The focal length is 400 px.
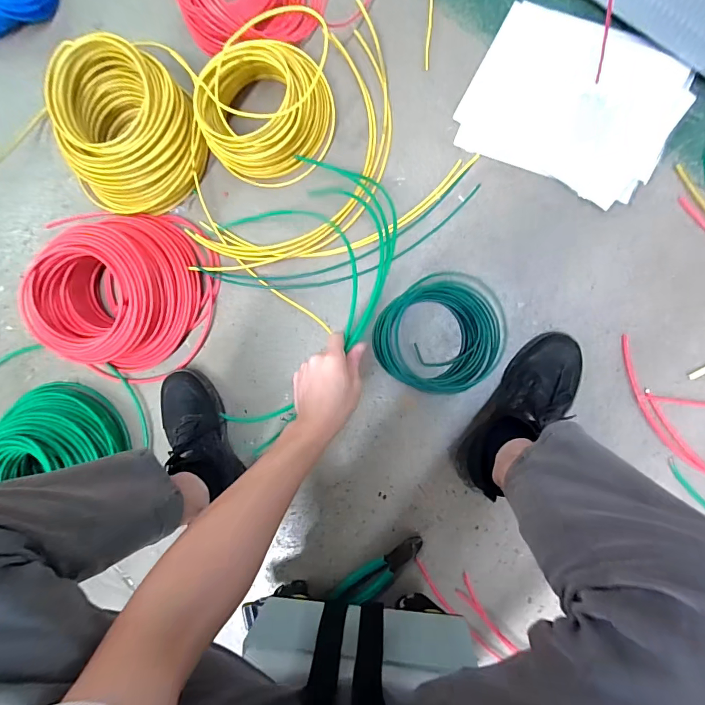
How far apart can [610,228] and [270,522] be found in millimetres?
659

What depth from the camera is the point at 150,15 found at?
76.8 cm

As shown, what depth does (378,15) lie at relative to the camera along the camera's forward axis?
0.671 m

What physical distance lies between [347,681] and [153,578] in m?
0.254

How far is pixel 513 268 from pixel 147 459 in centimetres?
62.3

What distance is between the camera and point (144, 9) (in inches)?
30.03

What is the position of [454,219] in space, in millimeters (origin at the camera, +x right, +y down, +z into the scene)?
(172, -223, 672)

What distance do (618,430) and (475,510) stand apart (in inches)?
10.11

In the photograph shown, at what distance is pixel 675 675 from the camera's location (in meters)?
0.184

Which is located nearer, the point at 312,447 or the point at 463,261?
the point at 312,447

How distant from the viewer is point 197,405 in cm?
67.6

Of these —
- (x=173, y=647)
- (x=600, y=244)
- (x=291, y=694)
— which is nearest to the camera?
(x=173, y=647)

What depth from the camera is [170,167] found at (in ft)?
2.249

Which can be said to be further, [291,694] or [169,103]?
[169,103]

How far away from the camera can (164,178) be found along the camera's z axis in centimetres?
68.9

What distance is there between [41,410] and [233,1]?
752mm

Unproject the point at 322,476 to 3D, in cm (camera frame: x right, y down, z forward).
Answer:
(-5.3, 21.6, 69.5)

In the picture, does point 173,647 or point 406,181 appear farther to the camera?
point 406,181

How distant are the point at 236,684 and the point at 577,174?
2.701 ft

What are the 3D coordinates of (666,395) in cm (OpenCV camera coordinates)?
(49.3, 6.8, 62.6)

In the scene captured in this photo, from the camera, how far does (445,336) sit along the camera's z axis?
67.0cm

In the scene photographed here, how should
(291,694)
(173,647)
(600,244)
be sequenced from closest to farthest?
(173,647), (291,694), (600,244)

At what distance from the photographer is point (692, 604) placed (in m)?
0.197
